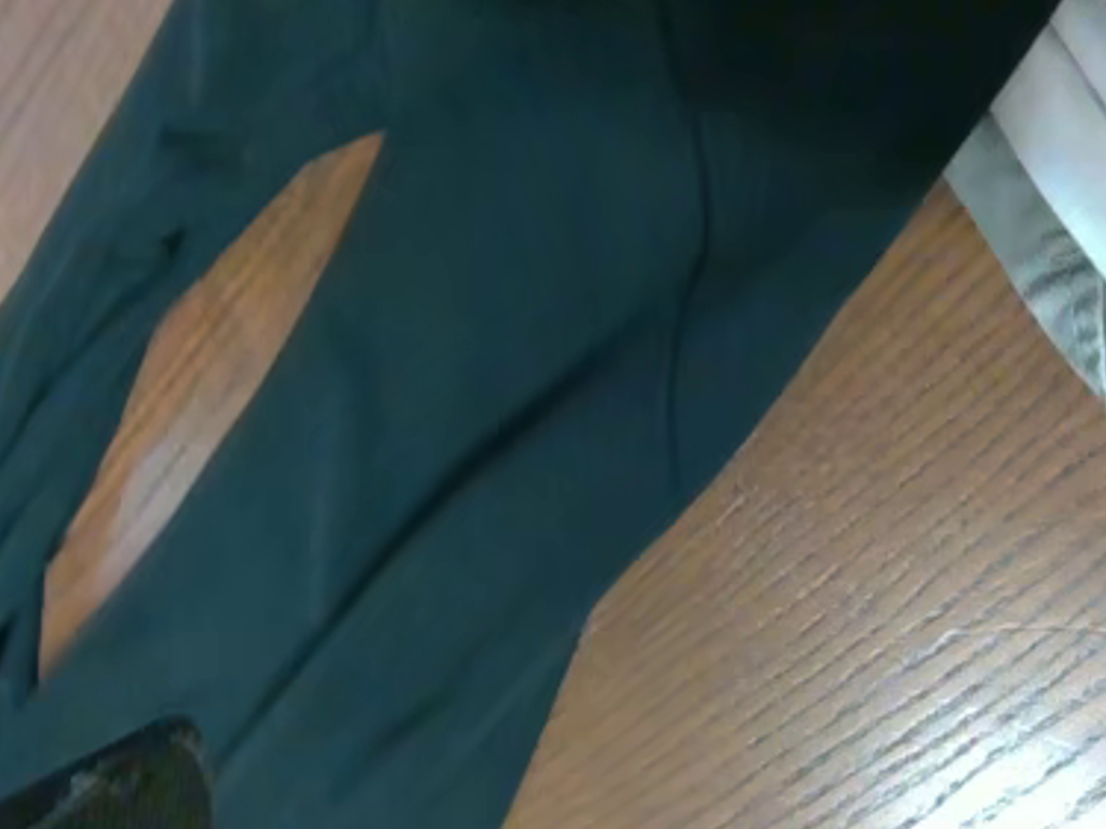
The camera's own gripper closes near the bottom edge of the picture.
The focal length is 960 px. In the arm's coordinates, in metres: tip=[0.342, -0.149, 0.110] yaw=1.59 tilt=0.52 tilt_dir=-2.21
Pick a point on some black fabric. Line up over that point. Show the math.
Black fabric: pixel (670, 101)
Spot straight below the gripper: (913, 551)
Offset right in the image ≈ -0.055 m
Offset up in the image ≈ 0.097 m
Image right, in the arm's axes = (cos(yaw), sin(yaw)) = (cos(1.59), sin(1.59)) = (-0.019, 1.000)
Image up, in the arm's axes = (-sin(yaw), cos(yaw)) = (-1.000, -0.019)
Move = offset right × image right + offset up × image up = -0.055 × (-0.019, 1.000) + 0.097 × (-1.000, -0.019) = (-0.096, -0.057) m
New position = tip + move = (0.342, -0.149) + (-0.096, -0.057) = (0.246, -0.206) m
Length of the move = √((-0.096)² + (-0.057)²) = 0.112 m
Lined up already (within 0.02 m)? 0.112 ≥ 0.02, so no
